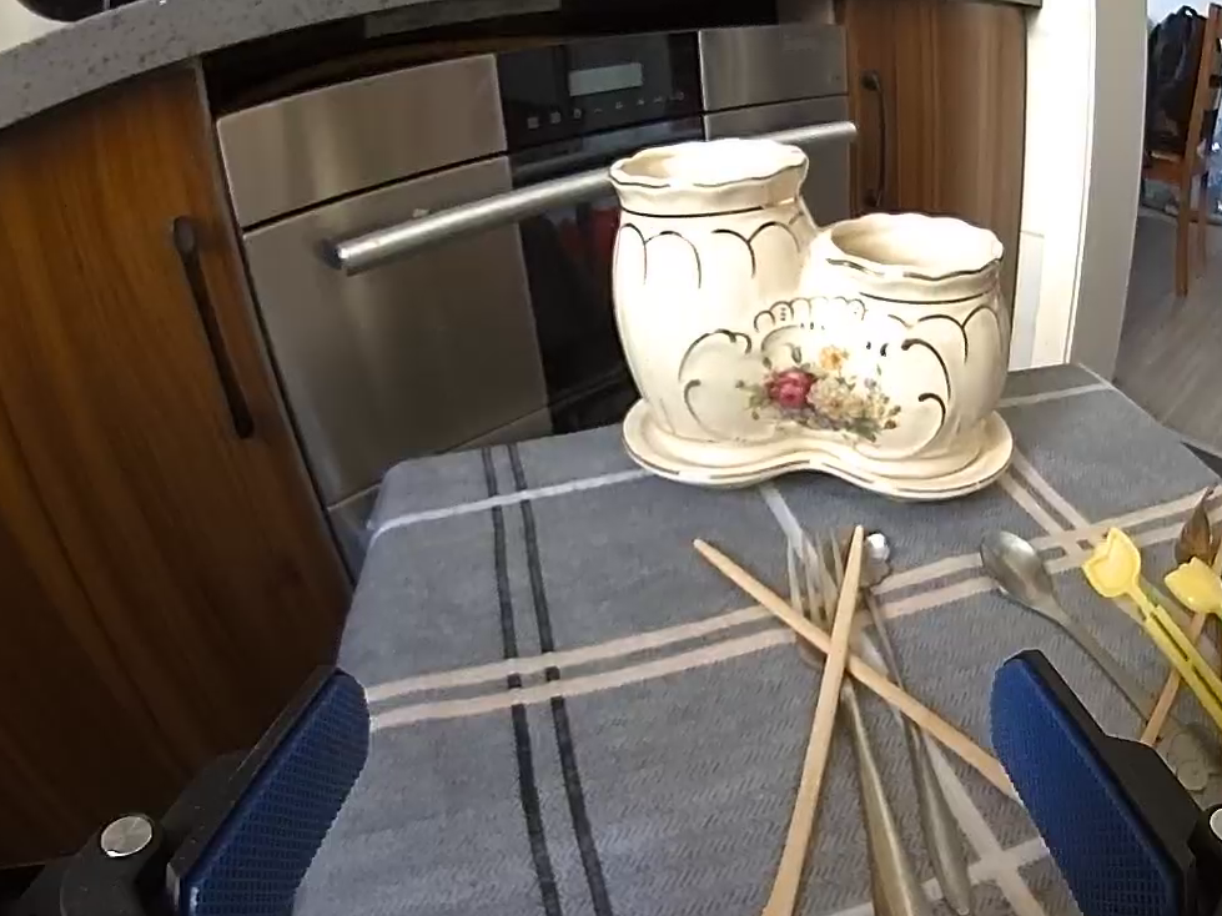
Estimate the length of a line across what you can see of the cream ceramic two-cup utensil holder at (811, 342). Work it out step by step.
Actual span ≈ 16.1 cm
Edges: (617, 318), (1005, 318)
Span in pixels = 1005 - 617 = 388 px
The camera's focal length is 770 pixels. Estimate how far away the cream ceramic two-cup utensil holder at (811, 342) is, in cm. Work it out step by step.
Depth = focal length * actual span / span in pixels = 770 * 16.1 / 388 = 32.0 cm
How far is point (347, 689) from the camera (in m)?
0.10
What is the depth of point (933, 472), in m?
0.32
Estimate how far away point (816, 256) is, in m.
0.30
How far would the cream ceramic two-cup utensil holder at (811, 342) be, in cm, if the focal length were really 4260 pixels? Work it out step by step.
Depth = focal length * actual span / span in pixels = 4260 * 16.1 / 388 = 176.8 cm
